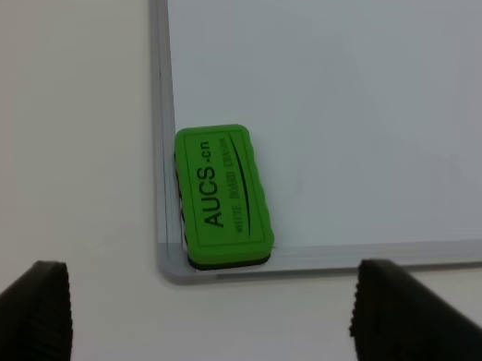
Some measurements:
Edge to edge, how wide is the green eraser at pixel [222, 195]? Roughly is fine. It's about 6 centimetres across.
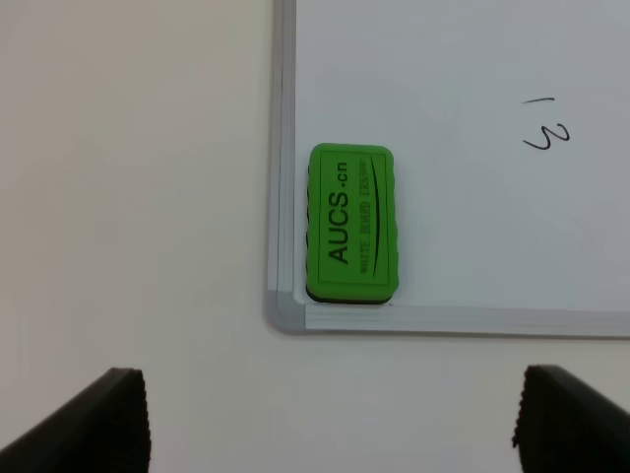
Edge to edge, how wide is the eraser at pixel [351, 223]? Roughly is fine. It's about 6 centimetres across.
